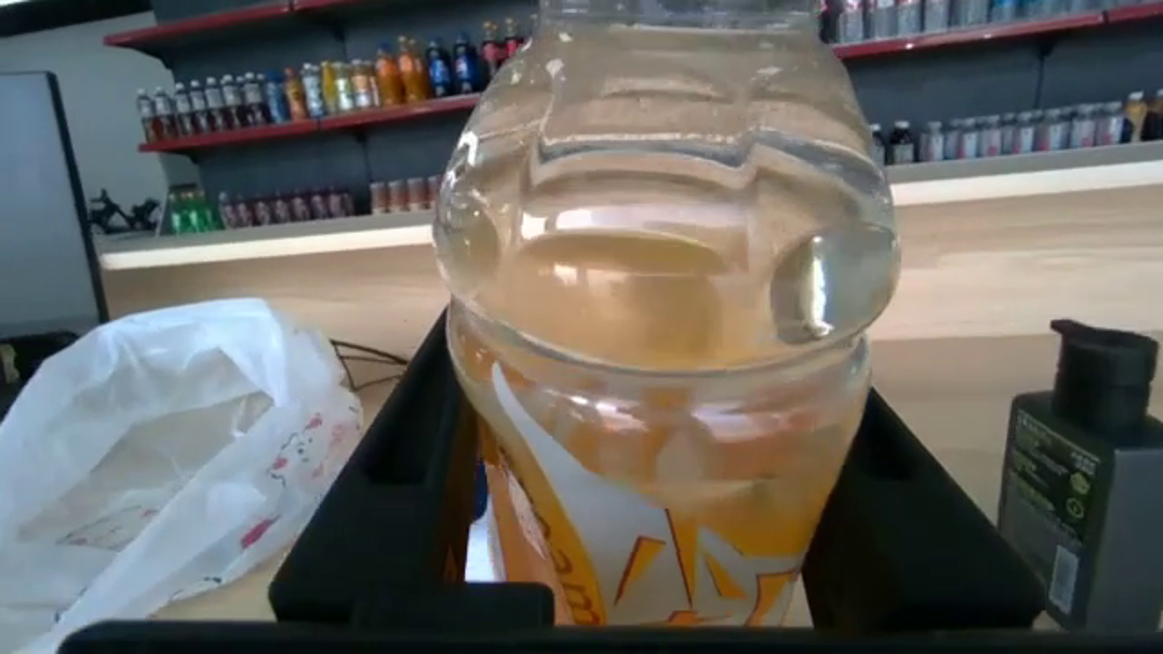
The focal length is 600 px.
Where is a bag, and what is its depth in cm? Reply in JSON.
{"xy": [178, 429], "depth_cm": 58.0}
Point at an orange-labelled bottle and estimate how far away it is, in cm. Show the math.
Pixel: (389, 80)
Edges: (383, 46), (393, 103)
Span in pixels = √((393 - 383)² + (103 - 46)²) = 58 px
Real span ≈ 19.1 cm
Distance from the camera = focal length × real span / span in pixels = 600 × 19.1 / 58 = 197.6 cm
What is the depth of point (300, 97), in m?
2.102
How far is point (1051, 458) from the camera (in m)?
0.281
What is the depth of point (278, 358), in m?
0.546
